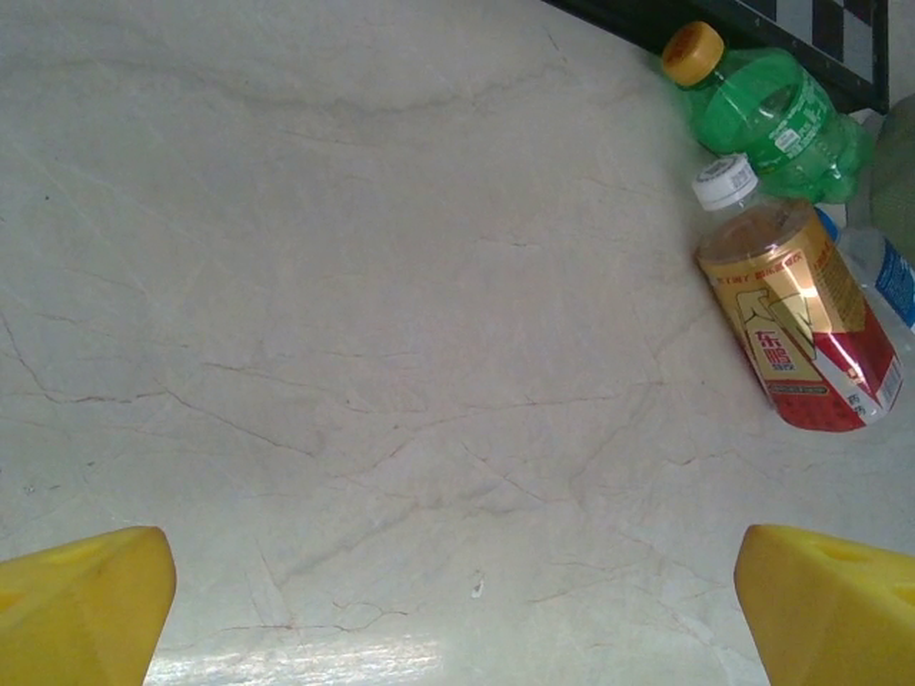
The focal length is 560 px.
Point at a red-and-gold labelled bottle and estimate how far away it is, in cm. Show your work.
Location: (801, 336)
Edge pixels: (713, 164), (861, 426)
Size in the image = sqrt((861 - 713)**2 + (426 - 164)**2) = 301 px
Actual size ~ 18.2 cm
Depth = focal length * actual size / size in the image = 560 * 18.2 / 301 = 33.9 cm
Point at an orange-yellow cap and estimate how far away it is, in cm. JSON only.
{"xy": [694, 53], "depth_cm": 29.5}
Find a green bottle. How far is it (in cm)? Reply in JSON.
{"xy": [772, 120], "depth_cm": 30.9}
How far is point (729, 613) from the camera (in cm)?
35.6
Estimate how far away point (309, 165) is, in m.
0.230
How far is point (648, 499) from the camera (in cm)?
32.2
